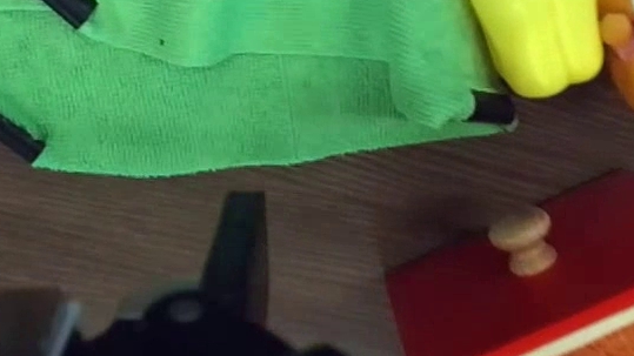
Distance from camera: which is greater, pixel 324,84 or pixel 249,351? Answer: Pixel 324,84.
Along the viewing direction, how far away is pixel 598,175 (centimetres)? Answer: 36.4 centimetres.
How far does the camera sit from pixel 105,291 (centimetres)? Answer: 37.5 centimetres.
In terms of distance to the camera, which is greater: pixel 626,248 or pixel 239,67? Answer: Pixel 239,67.
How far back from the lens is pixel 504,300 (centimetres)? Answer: 29.6 centimetres.
